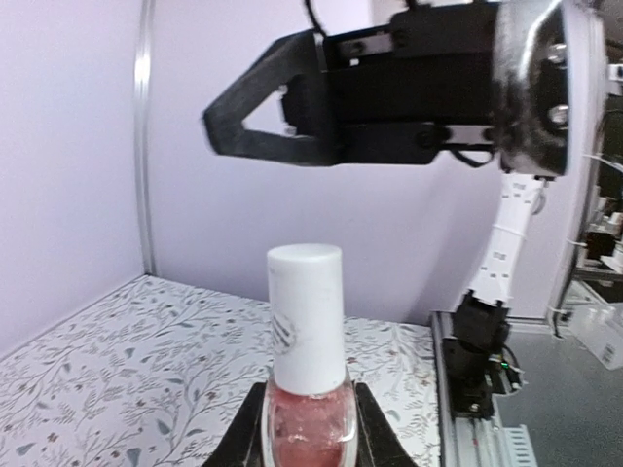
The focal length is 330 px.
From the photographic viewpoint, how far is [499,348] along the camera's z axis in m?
0.402

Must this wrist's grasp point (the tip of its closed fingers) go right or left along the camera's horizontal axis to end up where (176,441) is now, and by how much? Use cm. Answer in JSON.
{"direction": "left", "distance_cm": 16.5}

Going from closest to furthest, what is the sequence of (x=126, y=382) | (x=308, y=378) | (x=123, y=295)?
(x=308, y=378), (x=126, y=382), (x=123, y=295)

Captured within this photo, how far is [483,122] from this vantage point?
0.120 meters

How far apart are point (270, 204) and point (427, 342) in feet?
1.412

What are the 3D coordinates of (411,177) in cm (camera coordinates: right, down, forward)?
(20.0, -10.0, 61.8)

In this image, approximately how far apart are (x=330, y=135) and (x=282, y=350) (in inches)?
4.37

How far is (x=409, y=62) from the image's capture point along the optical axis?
0.405ft

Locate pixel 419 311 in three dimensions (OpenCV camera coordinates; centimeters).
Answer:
(24.2, 18.1, 68.4)

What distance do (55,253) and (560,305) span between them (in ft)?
3.571

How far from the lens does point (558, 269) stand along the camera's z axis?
580 millimetres

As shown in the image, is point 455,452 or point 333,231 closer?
point 455,452

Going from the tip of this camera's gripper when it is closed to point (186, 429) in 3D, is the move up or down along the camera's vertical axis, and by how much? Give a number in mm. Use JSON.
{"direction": "down", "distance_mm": 208}

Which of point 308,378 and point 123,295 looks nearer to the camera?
point 308,378

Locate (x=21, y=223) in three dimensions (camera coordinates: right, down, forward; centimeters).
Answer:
(-53.2, -1.1, 45.8)

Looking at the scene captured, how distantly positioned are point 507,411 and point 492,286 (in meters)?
0.198

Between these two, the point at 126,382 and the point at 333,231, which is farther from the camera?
the point at 333,231

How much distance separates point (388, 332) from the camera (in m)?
0.608

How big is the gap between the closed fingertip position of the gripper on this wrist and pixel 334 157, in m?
0.106

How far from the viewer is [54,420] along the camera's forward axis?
0.312 meters

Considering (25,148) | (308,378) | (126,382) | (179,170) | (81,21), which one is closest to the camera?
(308,378)

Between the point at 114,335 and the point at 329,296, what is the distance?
0.625 m

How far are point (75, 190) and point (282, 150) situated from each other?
0.667m

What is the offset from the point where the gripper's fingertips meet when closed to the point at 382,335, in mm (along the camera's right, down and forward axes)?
(140, 150, 506)

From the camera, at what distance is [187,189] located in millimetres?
760

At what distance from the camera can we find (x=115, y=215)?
710mm

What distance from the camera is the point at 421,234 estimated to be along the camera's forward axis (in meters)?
0.643
